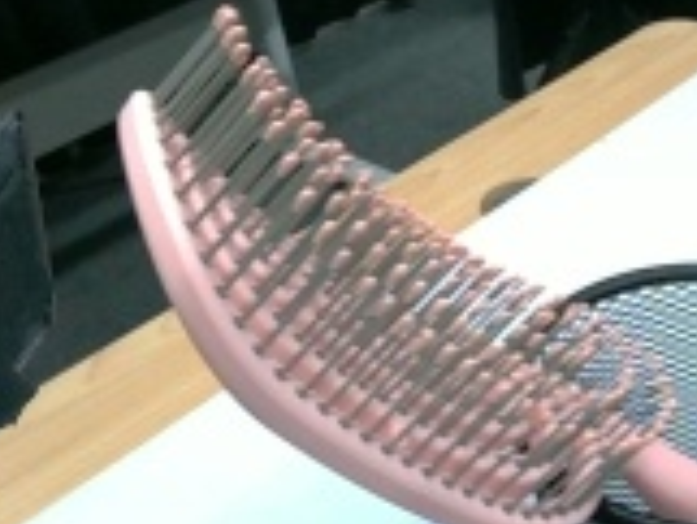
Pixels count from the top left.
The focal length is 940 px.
**Question:** How far away from the viewer does the brush at (391, 305) sit? (in centimetres)
**Answer:** 15.7 cm.

**Question:** If you measured from the camera, how much farther would pixel (690, 75) be than pixel (248, 214)? (in centimetres)
**Answer:** 44.2 cm.

**Question:** Less than 130 cm between the lens and pixel (119, 175)? Answer yes or no.
**Answer:** No.

**Question:** How distant is pixel (590, 279) from pixel (119, 175)? (in centimetres)
**Answer:** 181.2 cm.

**Question:** How far away does pixel (677, 140) sit from the point where this was shot? (in centimetres)
**Answer:** 48.8 cm.

**Question:** camera distance: pixel (590, 279) less than pixel (292, 318)? Answer yes or no.
**Answer:** No.

